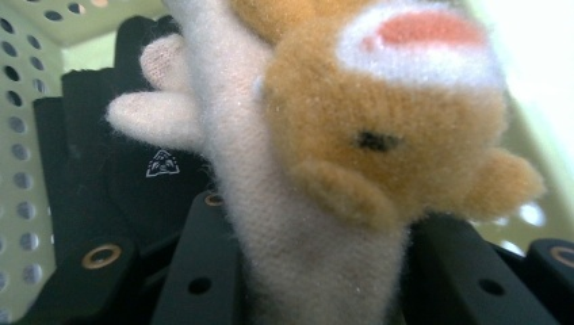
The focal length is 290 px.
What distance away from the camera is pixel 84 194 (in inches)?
5.41

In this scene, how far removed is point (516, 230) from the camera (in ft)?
0.49

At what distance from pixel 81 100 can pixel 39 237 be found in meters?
0.07

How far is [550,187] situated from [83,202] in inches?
9.47

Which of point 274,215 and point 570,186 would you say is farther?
point 570,186

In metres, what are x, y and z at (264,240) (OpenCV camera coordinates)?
(-0.005, 0.017, 0.063)

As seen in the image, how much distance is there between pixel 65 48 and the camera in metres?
0.19

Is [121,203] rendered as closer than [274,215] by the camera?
No

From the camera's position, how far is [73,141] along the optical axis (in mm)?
143

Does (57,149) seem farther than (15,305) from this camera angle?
Yes

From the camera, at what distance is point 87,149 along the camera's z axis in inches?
5.58

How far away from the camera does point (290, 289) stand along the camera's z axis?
0.205ft

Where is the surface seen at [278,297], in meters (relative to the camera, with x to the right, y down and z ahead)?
(-0.002, 0.029, 0.062)

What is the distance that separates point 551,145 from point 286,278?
183mm

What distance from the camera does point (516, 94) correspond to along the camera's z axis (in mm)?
170

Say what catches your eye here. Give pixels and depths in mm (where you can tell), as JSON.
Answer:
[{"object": "plush toy", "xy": [318, 168]}, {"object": "black cloth", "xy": [102, 156], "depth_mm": 141}]

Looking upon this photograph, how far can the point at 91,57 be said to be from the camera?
0.18 meters
